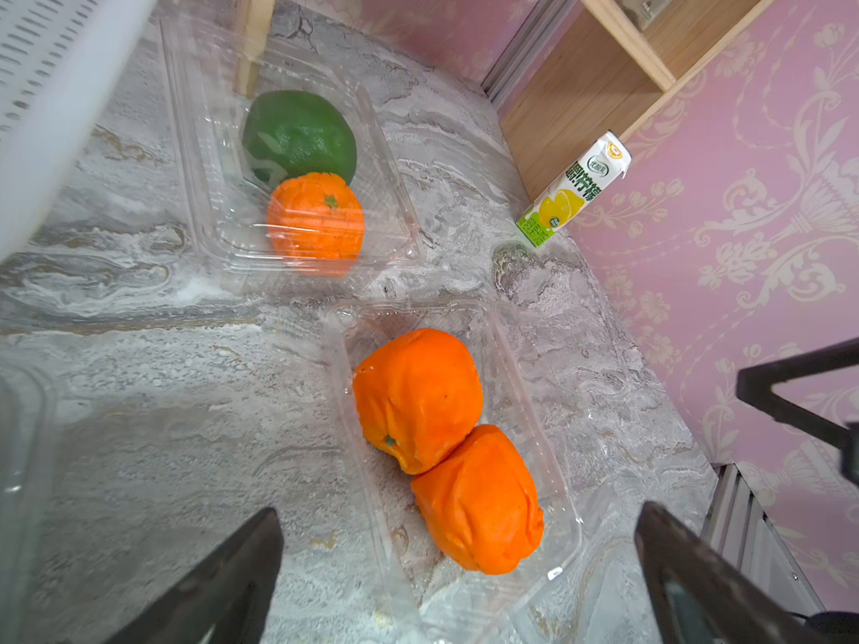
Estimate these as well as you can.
Horizontally, the green fruit located at 298,137 is offset from the gripper to the left.
Straight-line range from the fingertips to the bright lumpy orange located at 477,492: 0.103 m.
Aligning the fingers with the green fruit located at 298,137, as seen in the wrist camera, takes a vertical move of 0.079 m up.
Moving straight along its axis, the tool tip reaches the level of the green fruit located at 298,137 after 0.200 m.
